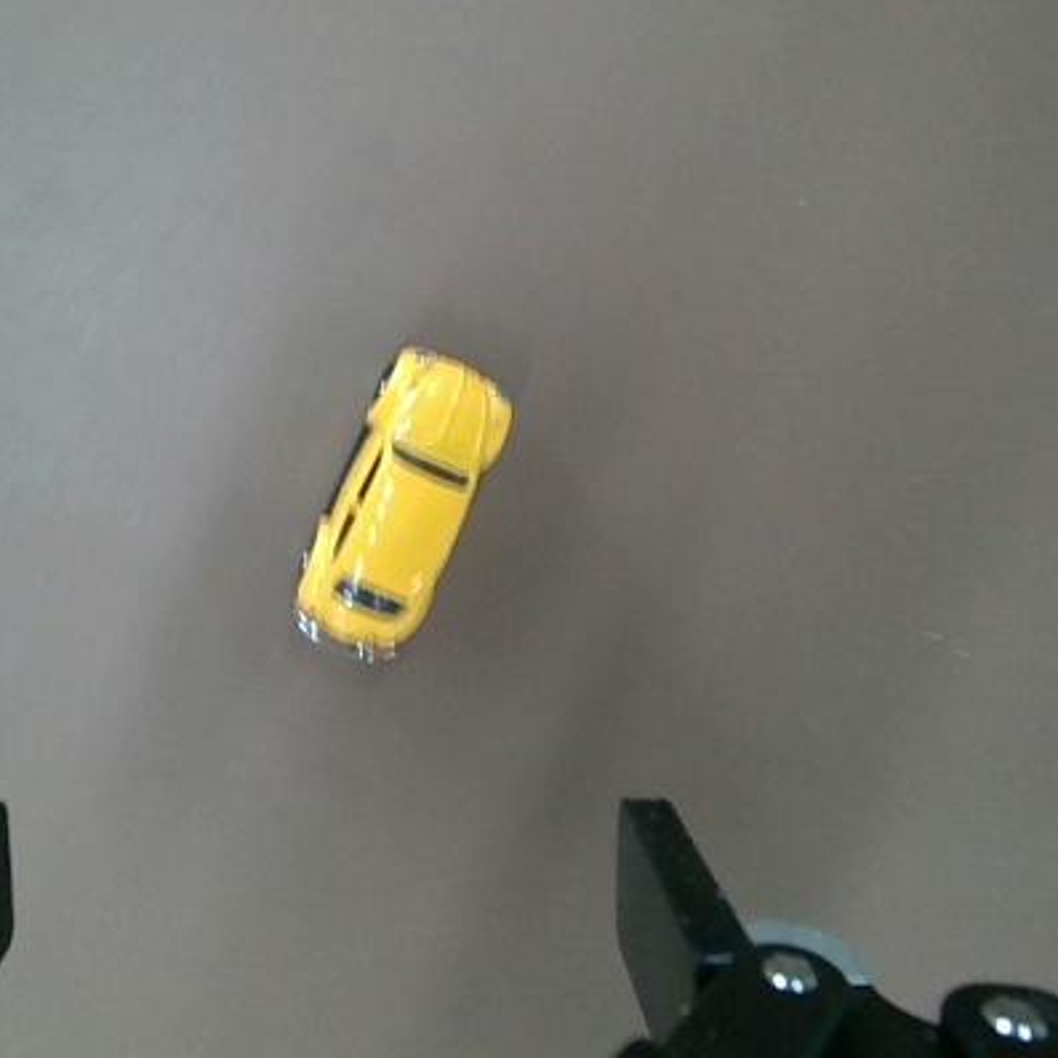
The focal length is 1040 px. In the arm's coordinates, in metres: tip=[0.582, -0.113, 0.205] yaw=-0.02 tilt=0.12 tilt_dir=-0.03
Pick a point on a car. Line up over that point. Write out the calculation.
Car: at (406, 502)
Spot straight below the gripper: (283, 548)
Gap right in the picture ~ 0.042 m
Gap up in the picture ~ 0.020 m
Picture right, in the arm's axes = (cos(yaw), sin(yaw)) = (cos(-0.02), sin(-0.02)) = (1.000, -0.020)
Picture up, in the arm's axes = (-sin(yaw), cos(yaw)) = (0.020, 1.000)
Move = gap right * picture right + gap up * picture up = 0.042 * (1.000, -0.020) + 0.020 * (0.020, 1.000) = (0.042, 0.019) m
New position = tip + move = (0.582, -0.113) + (0.042, 0.019) = (0.624, -0.094) m
Length of the move = sqrt(0.042**2 + 0.019**2) = 0.046 m
Lined up before moving (within 0.02 m)? 0.046 >= 0.02, so no
